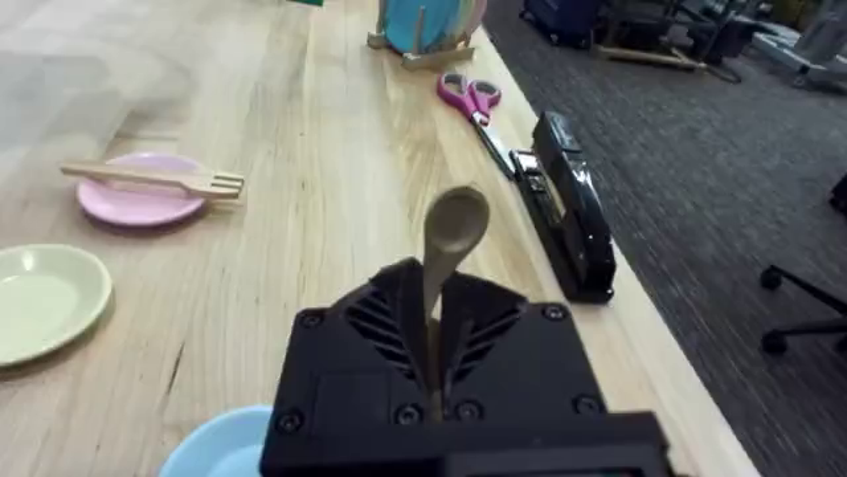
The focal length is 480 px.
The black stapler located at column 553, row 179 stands 6 centimetres high.
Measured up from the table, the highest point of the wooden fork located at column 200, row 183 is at 2 centimetres.
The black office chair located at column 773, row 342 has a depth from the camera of 157 centimetres.
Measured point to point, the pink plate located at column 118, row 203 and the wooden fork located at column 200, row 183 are 5 centimetres apart.
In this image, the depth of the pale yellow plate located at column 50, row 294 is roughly 26 centimetres.
